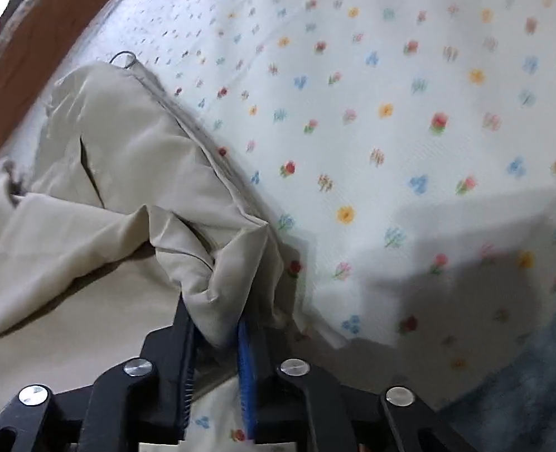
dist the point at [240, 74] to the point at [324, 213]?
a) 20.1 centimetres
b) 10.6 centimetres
b
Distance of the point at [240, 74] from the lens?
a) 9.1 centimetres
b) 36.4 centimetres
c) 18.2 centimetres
c
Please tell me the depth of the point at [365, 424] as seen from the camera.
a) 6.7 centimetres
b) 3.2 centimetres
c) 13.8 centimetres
a
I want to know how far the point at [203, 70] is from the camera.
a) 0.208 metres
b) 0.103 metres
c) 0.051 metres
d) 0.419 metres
a
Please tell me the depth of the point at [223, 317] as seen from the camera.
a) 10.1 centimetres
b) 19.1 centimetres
a
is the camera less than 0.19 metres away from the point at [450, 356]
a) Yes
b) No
a
